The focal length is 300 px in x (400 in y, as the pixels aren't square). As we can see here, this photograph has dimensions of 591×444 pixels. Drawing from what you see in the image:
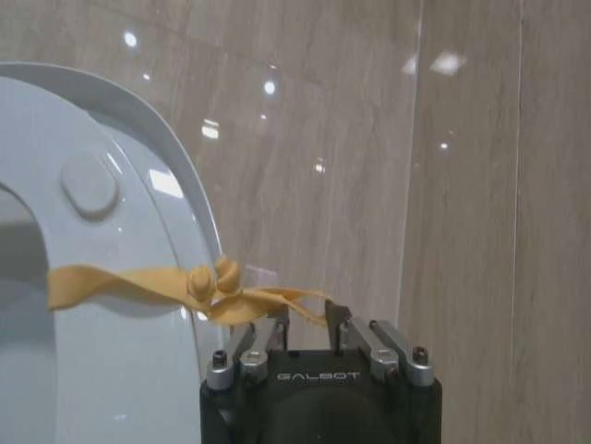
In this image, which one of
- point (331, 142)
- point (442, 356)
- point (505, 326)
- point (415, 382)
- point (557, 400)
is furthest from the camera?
point (331, 142)

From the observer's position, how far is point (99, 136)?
19.0 cm

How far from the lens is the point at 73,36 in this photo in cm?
52.8

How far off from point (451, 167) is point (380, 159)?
0.422 ft

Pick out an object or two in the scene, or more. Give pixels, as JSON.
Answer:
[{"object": "yellow band", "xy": [190, 289]}]

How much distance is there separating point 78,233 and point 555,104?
18.95 inches

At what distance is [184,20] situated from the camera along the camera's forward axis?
1.883ft

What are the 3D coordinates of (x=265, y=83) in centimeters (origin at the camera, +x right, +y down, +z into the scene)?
(-6.9, -21.0, 58.5)

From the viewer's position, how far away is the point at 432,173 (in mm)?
577

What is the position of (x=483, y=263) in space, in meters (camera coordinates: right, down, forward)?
(0.258, 0.038, 0.424)

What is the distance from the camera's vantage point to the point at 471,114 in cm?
49.6

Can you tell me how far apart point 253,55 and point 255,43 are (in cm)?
2.2

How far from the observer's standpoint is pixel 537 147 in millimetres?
368

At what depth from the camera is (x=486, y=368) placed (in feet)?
1.29

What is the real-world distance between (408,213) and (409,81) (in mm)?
222

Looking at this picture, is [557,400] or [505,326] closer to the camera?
[557,400]

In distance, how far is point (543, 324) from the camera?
33.0 centimetres

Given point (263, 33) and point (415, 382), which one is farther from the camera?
point (263, 33)
